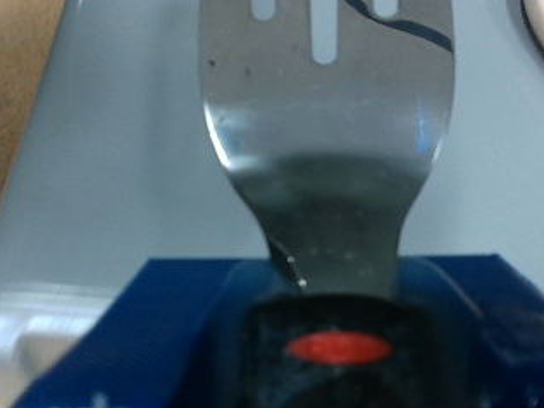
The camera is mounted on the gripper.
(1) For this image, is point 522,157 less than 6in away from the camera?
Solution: No
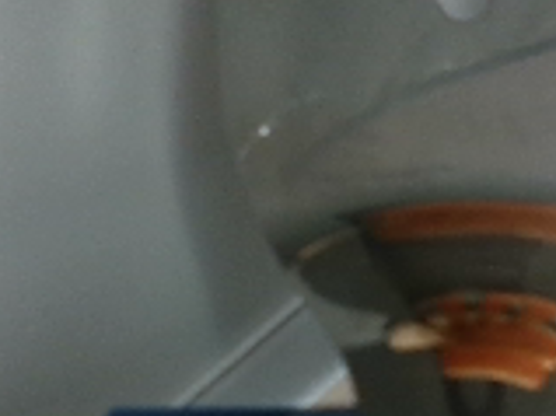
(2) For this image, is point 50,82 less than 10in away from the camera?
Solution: Yes
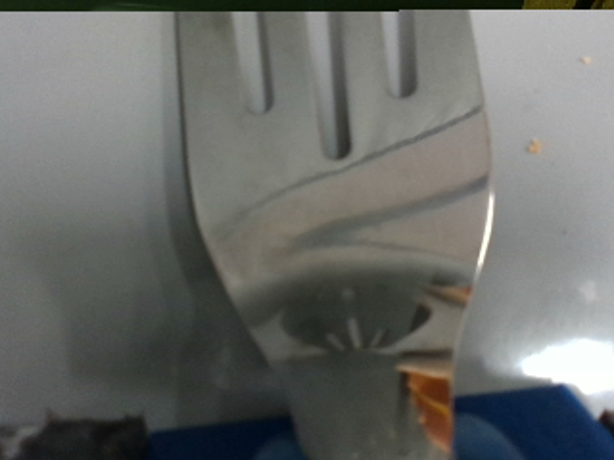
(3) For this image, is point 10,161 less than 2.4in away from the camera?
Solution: No
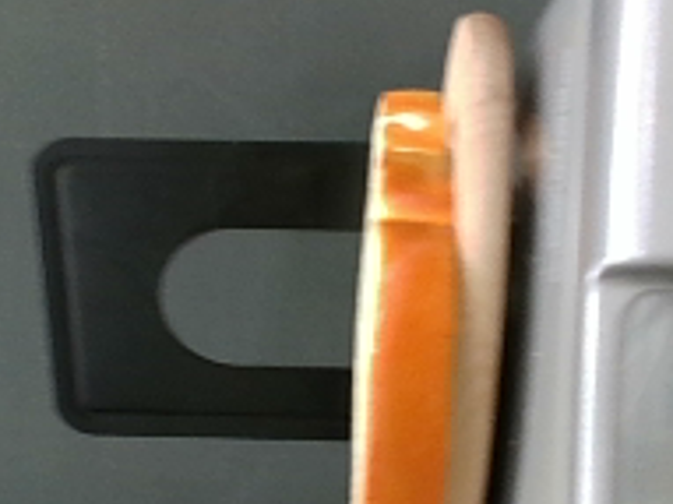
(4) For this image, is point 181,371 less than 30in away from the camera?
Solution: Yes
